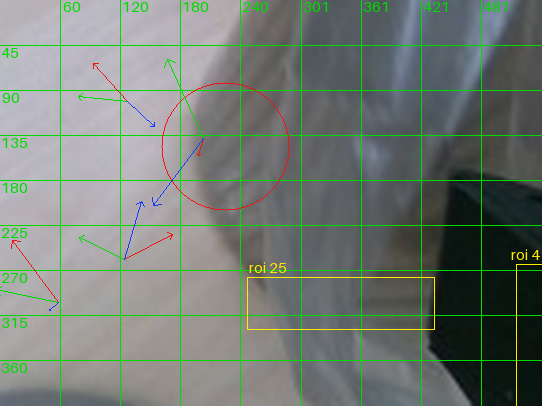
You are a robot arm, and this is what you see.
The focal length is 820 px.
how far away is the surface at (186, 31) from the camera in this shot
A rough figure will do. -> That's 14 in.
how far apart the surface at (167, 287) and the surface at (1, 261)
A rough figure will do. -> I'd say 3 in.
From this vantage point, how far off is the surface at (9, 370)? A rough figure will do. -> The camera is 12 in from the surface at (9, 370).
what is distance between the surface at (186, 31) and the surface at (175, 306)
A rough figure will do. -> I'd say 5 in.
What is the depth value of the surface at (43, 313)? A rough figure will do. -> Depth: 13 in.
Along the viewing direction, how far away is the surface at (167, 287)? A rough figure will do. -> 13 in or so.
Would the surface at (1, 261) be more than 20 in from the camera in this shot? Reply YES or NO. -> NO
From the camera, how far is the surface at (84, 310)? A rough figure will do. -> Close to 13 in.
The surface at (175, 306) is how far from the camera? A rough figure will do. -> Its depth is about 13 in.
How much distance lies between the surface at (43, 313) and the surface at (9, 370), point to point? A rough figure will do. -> Best guess: 1 in.
